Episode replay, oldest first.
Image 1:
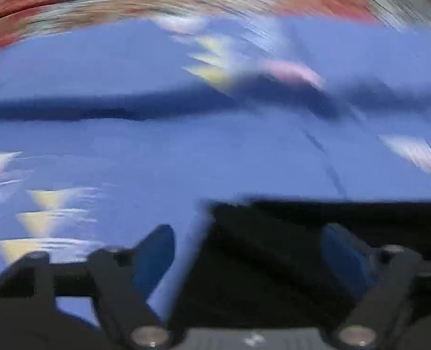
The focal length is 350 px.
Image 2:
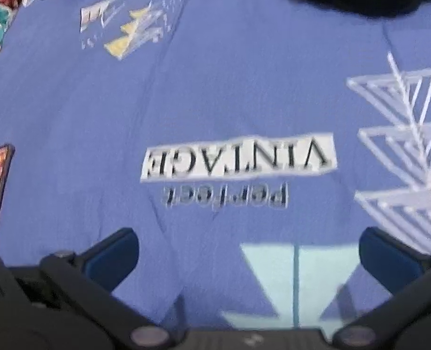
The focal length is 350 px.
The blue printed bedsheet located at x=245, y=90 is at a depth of 32.0 cm.
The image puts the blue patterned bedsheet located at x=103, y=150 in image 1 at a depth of 40.7 cm.
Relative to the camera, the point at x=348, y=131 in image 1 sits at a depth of 46.3 cm.
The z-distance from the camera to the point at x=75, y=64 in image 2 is 45.3 cm.
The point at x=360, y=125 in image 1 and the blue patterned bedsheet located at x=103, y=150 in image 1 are 35.5 cm apart.
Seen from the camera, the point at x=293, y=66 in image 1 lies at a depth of 47.8 cm.
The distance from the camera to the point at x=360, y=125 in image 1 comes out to 47.8 cm.
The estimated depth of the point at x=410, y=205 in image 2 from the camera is 21.3 cm.
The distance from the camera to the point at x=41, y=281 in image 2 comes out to 8.6 cm.
